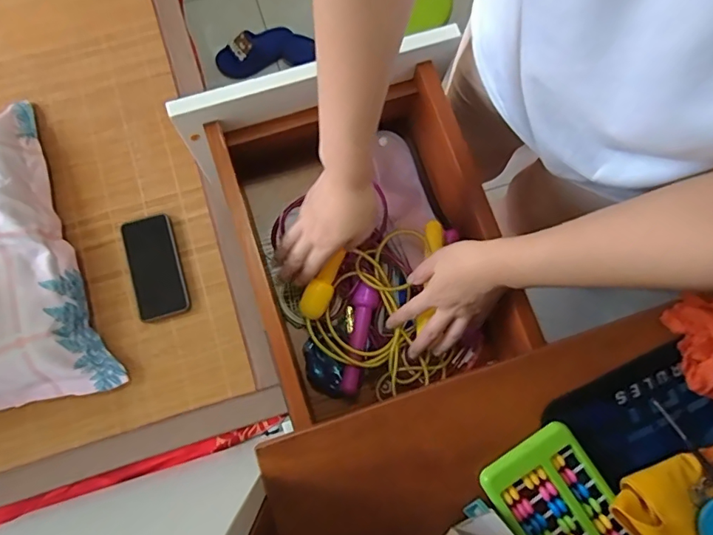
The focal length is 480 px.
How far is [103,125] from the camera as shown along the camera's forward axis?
0.817 metres

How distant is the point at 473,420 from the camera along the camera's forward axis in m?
0.434

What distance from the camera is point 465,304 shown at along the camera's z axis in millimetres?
503

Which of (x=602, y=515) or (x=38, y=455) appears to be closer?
(x=602, y=515)

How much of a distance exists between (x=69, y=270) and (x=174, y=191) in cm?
20.1

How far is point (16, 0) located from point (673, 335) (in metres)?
1.166

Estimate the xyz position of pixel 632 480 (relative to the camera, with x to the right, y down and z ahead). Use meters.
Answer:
(0.239, 0.185, 0.420)

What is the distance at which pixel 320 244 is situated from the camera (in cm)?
50.4

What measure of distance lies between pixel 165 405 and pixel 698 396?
0.666 metres

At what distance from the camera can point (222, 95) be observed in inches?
20.03

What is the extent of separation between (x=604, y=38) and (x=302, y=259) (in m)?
0.347

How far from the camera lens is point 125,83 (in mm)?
840

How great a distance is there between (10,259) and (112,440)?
0.305 metres

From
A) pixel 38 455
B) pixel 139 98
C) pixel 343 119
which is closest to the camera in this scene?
pixel 343 119

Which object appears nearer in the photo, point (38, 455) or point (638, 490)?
point (638, 490)

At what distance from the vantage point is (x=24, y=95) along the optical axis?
32.43 inches

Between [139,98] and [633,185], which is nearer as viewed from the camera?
[633,185]

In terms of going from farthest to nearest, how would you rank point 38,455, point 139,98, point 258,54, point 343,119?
1. point 258,54
2. point 139,98
3. point 38,455
4. point 343,119

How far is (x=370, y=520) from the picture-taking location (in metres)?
0.410

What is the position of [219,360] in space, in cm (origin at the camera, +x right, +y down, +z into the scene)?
(-21.4, 14.6, 73.5)

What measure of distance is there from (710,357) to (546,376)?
15.0 cm

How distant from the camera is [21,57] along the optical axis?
2.783ft

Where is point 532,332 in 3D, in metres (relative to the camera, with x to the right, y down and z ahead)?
(0.186, 0.069, 0.512)
